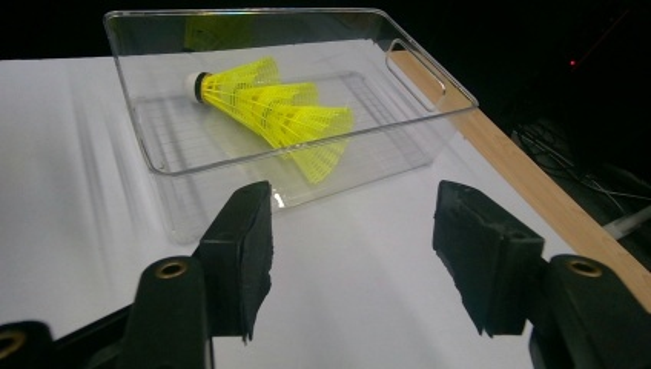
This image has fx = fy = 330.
What depth would a depth sensor at the camera report for the shuttlecocks at x=278, y=116? 26.1 cm
depth from camera for the tray at x=307, y=149 21.2 cm
Compared with the spot at x=481, y=242, is the spot at x=301, y=79 farther from the camera? yep
Which of these two is further from the camera: the spot at x=349, y=199, the spot at x=512, y=231? the spot at x=349, y=199
Depth of the spot at x=203, y=163 from the viewer? 27.0 cm
Checking: how far is the spot at x=369, y=265 from my camera right now? 25.3 cm
From the camera, how far is the spot at x=63, y=140? 25.2 cm
